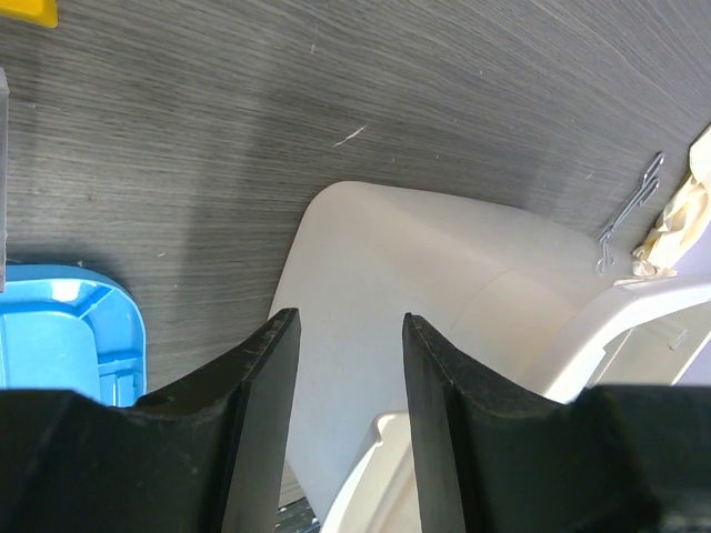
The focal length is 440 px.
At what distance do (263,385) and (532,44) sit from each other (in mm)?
330

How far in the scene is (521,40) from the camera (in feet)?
1.01

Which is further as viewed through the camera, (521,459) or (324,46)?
(324,46)

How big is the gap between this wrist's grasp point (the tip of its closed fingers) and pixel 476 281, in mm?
63

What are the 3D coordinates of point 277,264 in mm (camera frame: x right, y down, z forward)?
(-50, -2, 279)

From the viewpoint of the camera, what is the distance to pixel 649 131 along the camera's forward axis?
51.5cm

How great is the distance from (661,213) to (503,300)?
692mm

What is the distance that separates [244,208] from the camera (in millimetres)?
244

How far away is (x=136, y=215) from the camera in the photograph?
21.1 cm

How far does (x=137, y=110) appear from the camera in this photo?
188mm

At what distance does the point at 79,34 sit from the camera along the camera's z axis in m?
0.16

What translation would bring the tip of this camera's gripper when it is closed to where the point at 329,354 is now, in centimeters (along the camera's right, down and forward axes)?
(-1.2, 3.0, 8.6)

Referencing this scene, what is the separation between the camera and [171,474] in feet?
0.17

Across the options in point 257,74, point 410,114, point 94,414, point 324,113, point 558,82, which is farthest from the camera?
point 558,82

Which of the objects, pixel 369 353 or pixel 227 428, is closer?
pixel 227 428

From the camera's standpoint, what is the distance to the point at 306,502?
0.47m

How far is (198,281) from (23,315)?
8.3cm

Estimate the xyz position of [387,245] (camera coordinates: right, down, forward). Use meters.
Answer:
(0.016, -0.011, 0.218)

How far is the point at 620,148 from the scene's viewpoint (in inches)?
19.32

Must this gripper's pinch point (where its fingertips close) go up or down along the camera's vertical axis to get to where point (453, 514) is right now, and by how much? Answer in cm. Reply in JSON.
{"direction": "down", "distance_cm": 2.7}

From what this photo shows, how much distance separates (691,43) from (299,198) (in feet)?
1.61

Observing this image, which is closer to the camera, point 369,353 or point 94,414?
point 94,414

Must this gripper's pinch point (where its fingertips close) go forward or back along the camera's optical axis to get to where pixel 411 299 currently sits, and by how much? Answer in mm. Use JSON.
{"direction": "forward", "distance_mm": 48}

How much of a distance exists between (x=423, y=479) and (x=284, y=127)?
0.19m

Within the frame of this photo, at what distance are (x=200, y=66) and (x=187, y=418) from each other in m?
0.19

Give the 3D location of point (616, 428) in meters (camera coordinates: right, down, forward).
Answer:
(0.021, 0.013, 0.034)

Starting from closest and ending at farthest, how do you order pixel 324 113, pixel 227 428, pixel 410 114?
pixel 227 428
pixel 324 113
pixel 410 114
